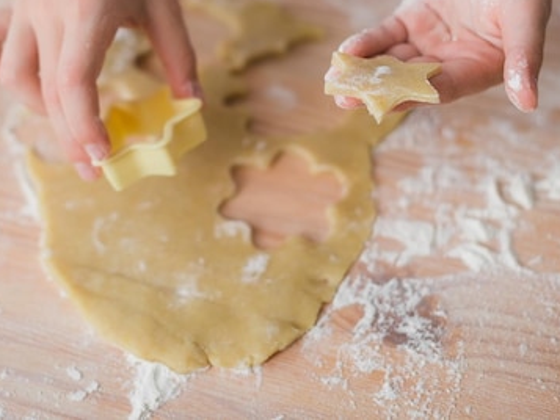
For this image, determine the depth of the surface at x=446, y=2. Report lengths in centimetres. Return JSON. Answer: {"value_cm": 69}
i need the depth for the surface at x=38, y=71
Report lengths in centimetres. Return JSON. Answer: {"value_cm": 69}
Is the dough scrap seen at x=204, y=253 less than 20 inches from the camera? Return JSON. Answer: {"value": false}
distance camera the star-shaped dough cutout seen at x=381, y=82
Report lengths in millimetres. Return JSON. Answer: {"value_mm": 628}
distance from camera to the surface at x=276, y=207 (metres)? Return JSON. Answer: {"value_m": 0.70}
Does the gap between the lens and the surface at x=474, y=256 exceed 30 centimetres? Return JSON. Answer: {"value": true}
